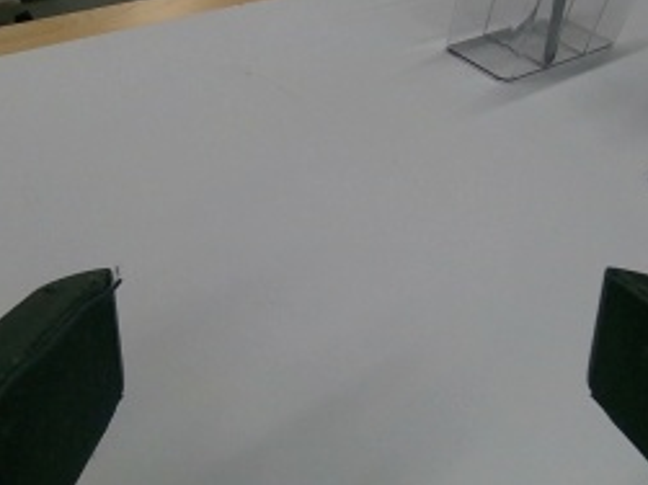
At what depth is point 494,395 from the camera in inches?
8.08

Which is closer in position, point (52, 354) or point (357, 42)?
point (52, 354)

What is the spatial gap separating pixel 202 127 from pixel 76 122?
0.071 m

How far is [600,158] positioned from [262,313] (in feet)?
0.717

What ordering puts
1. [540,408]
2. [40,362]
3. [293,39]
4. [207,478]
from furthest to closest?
[293,39]
[540,408]
[207,478]
[40,362]

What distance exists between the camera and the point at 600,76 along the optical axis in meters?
0.396

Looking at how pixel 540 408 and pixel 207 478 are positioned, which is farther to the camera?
pixel 540 408

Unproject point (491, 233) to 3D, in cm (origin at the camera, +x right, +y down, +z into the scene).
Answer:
(7.9, -0.4, 27.0)

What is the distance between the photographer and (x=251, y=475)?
0.576ft

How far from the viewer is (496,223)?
0.905ft

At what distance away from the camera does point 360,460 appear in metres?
0.183

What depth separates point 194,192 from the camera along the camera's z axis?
276 millimetres

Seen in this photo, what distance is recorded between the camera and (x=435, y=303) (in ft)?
0.772

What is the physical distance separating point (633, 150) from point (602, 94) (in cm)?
6.5

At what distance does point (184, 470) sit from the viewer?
17.5 centimetres

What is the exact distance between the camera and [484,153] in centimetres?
31.8

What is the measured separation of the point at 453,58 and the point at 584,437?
0.284 m

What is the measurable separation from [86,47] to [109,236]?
19.2 cm

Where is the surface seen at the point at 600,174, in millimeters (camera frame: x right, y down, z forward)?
(149, -37, 312)

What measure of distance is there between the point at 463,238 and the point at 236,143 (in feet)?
0.434

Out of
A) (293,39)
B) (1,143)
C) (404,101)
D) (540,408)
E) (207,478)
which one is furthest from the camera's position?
(293,39)

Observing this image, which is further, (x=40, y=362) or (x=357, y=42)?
(x=357, y=42)

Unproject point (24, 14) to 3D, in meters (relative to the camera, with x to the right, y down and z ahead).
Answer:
(-0.918, -0.700, 1.690)
